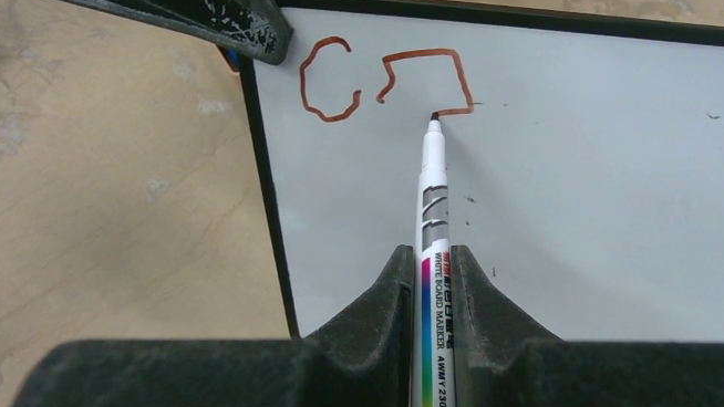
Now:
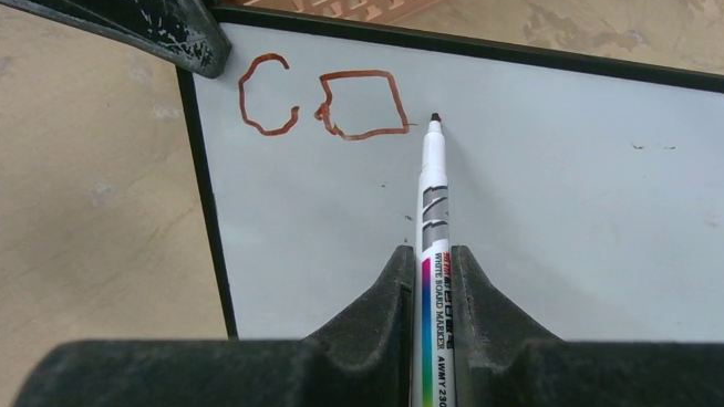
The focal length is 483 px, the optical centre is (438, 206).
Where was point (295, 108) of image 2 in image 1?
[356, 93]
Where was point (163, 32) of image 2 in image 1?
[226, 20]
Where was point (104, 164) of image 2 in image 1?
[155, 160]
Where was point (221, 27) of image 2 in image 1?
[283, 11]
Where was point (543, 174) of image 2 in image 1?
[610, 148]
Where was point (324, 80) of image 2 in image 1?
[387, 61]
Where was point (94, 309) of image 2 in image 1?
[156, 302]
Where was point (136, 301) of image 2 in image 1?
[195, 293]
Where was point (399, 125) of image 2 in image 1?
[463, 105]
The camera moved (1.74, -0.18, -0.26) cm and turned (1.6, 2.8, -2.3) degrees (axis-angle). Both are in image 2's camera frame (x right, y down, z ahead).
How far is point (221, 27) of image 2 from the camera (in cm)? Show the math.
Same point in image 1: (283, 11)
Lens distortion: small
Without the rotation = (283, 11) rotated by (-1.6, -2.8, 2.3) degrees = (266, 17)
Disparity in x = 266 - 221 = 45 px
Pixels from centre = 266 - 438 = -172 px
Depth = (focal length * move right - pixels from centre * move ahead) / disparity = (483 * 1.74 - (-172) * (-0.26)) / 45 = (840.42 - 44.72) / 45 = 795.7 / 45 = 17.7 cm
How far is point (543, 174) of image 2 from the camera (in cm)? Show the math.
Same point in image 1: (610, 148)
Lens distortion: small
Without the rotation = (610, 148) rotated by (-1.6, -2.8, 2.3) degrees = (585, 169)
Disparity in x = 585 - 543 = 42 px
Pixels from centre = 585 - 438 = 147 px
Depth = (focal length * move right - pixels from centre * move ahead) / disparity = (483 * 1.74 - 147 * (-0.26)) / 42 = (840.42 - (-38.22)) / 42 = 878.64 / 42 = 20.9 cm
